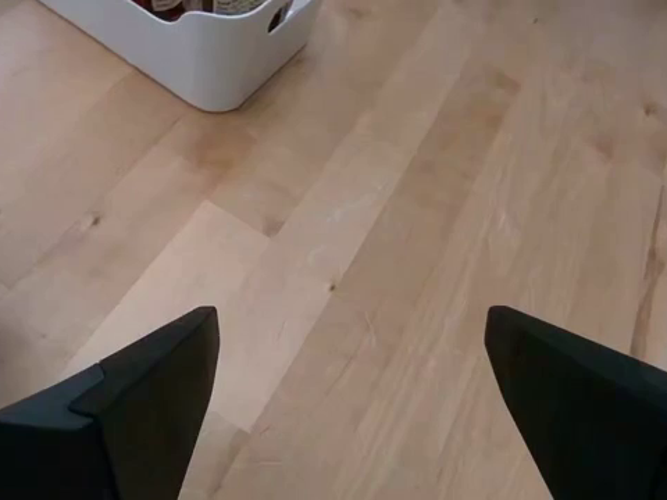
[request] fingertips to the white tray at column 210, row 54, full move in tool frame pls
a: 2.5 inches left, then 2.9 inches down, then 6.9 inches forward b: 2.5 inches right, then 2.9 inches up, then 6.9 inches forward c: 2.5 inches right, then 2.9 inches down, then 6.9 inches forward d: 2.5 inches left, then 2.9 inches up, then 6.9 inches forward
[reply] d
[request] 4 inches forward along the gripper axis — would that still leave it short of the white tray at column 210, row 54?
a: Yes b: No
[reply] a
